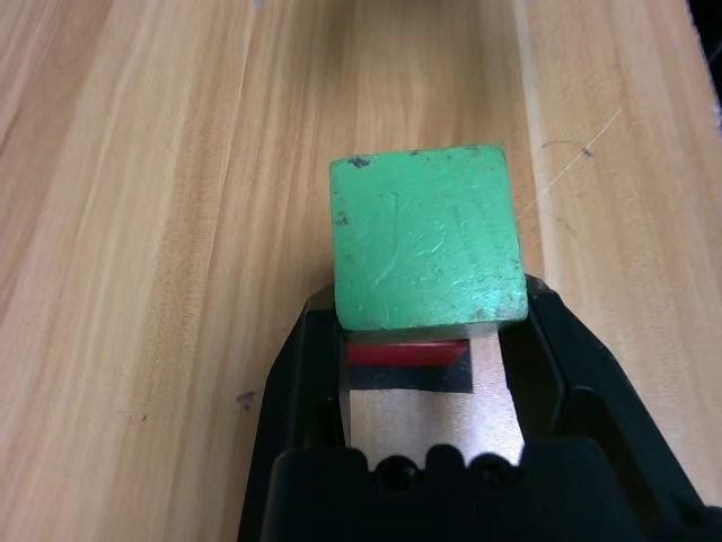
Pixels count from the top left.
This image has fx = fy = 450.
I wonder if the spot at [449, 250] is further away from the camera than the spot at [40, 516].
a) Yes b) No
b) No
the spot at [459, 22] further from lens than the spot at [36, 469]
a) No b) Yes
b) Yes
How far back from the lens is the spot at [518, 325]?
a) 18.7 centimeters b) 10.3 centimeters c) 61.5 centimeters d) 34.0 centimeters
b) 10.3 centimeters
Find out if the spot at [54, 224] is farther than 40 centimeters from the camera
a) Yes b) No
b) No
How far off is the spot at [322, 378] from whoever took this picture?
a) 8.8 centimeters b) 5.1 centimeters
a) 8.8 centimeters
Between the spot at [518, 325] and the spot at [36, 469], what's the distance?
a) 34.0 centimeters b) 17.6 centimeters
b) 17.6 centimeters
